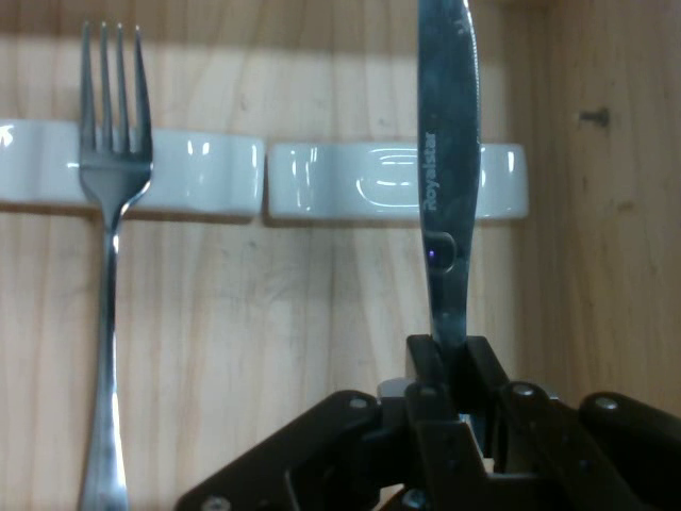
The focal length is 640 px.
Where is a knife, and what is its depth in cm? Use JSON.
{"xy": [447, 160], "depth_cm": 16.6}
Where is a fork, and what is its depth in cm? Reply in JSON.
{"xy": [106, 244], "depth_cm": 25.8}
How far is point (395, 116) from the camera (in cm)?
29.4
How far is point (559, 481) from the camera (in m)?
0.099
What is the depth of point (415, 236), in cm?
28.7
